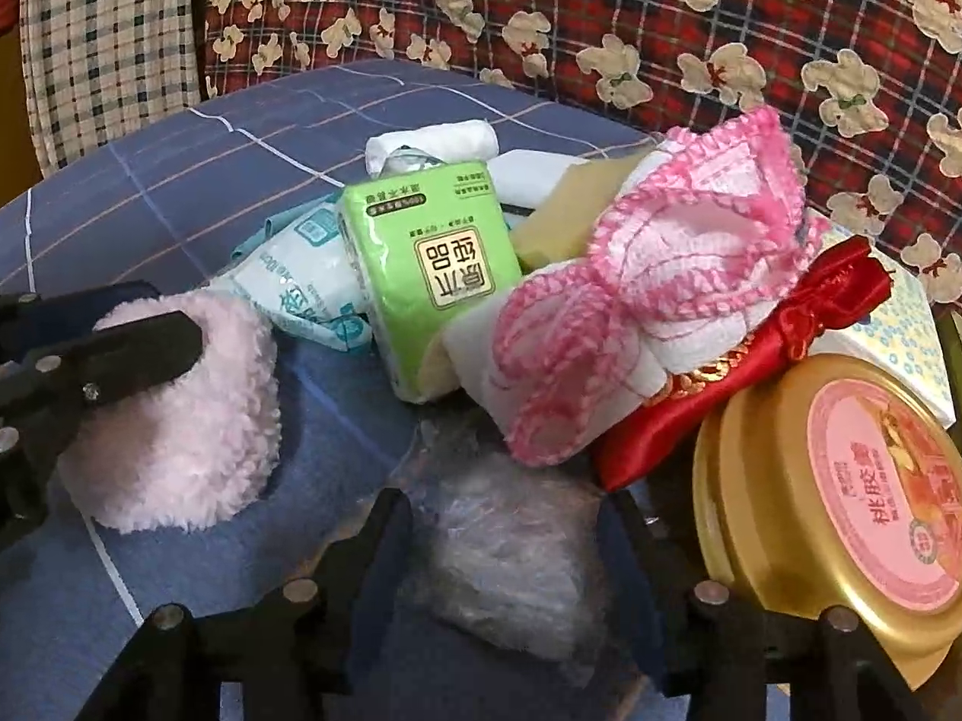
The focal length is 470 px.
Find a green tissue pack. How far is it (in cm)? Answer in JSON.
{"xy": [427, 236], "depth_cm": 13.1}
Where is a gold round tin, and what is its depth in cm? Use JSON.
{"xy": [832, 493], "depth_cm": 8.7}
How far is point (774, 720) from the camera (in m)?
0.093
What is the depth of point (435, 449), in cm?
14.1
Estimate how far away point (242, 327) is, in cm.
12.0
